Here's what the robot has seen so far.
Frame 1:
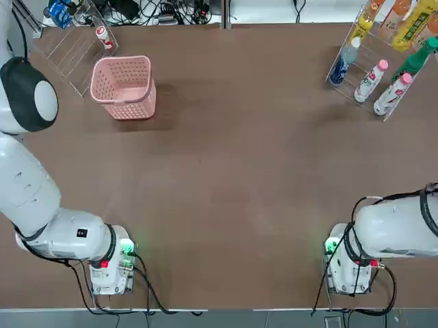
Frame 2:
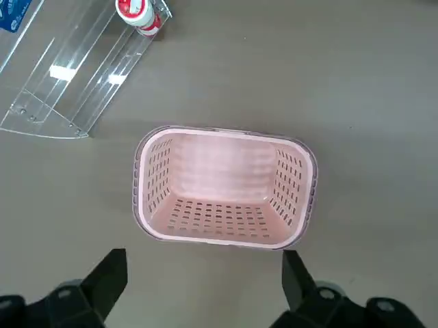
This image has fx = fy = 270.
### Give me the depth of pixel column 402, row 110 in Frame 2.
58.8 centimeters.

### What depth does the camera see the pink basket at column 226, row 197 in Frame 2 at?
61.7 centimeters.

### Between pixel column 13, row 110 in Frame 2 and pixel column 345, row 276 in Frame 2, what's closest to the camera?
Pixel column 13, row 110 in Frame 2.

